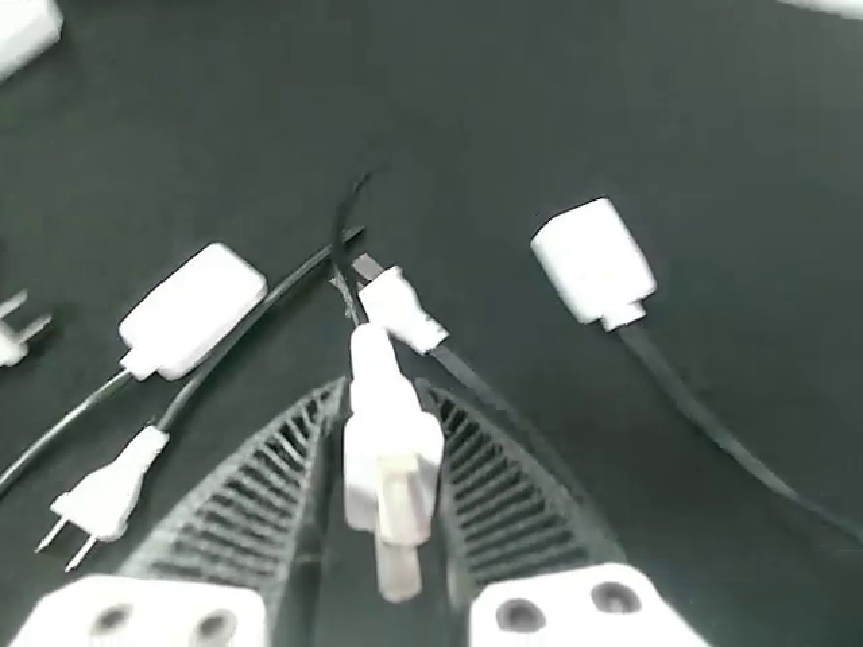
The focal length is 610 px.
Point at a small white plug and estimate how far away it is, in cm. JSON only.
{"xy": [100, 504], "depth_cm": 21.4}
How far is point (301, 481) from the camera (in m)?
0.097
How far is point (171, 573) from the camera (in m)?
0.081
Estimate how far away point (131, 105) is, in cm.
29.2
